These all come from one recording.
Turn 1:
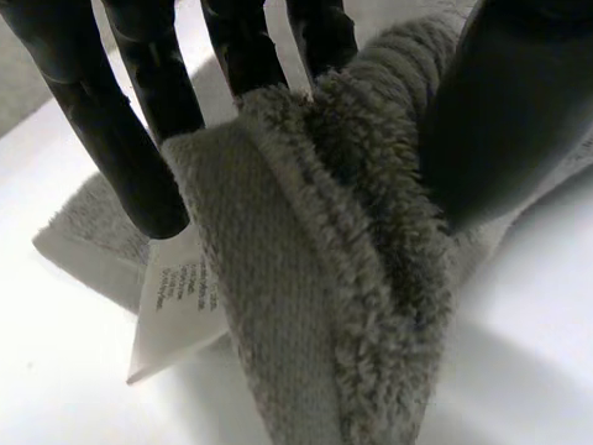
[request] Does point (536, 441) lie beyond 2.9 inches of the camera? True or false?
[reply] true
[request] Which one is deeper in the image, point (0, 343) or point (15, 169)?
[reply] Point (15, 169), I'd say.
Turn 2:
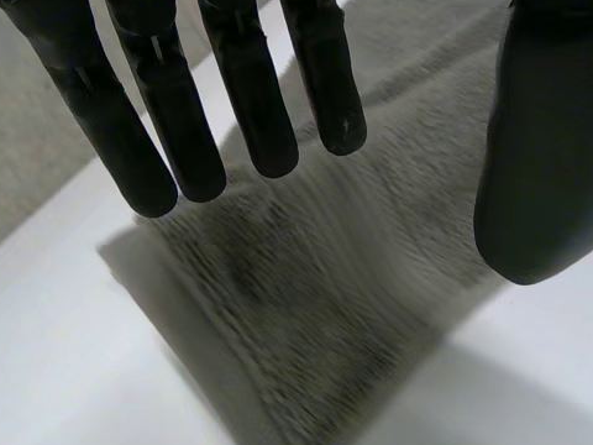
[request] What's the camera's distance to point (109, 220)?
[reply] Approximately 17.3 inches.
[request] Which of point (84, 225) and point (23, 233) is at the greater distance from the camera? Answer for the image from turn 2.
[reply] Point (23, 233) sits farther back.
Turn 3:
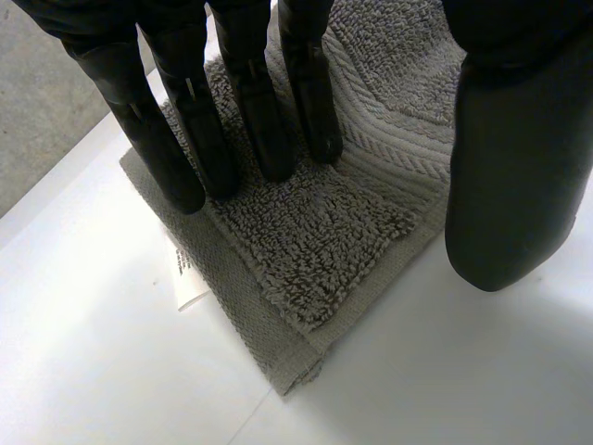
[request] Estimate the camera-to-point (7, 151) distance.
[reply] Close to 18.9 inches.
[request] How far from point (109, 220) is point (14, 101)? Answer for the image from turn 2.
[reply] Roughly 9.9 inches in a straight line.
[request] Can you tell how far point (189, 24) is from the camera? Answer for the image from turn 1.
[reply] 22.1 inches, roughly.
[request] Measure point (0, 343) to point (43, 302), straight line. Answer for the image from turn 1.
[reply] Somewhere around 1.2 inches.
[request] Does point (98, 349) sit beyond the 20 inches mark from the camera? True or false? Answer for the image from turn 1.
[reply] false
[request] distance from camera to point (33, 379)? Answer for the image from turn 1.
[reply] Depth: 9.2 inches.
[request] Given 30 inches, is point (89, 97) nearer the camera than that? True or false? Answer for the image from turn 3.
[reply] true
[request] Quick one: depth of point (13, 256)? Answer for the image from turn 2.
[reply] Approximately 20.7 inches.
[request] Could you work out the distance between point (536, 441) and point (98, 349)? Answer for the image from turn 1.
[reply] Best guess: 7.3 inches.
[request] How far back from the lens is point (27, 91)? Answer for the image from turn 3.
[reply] It's roughly 18.6 inches from the lens.
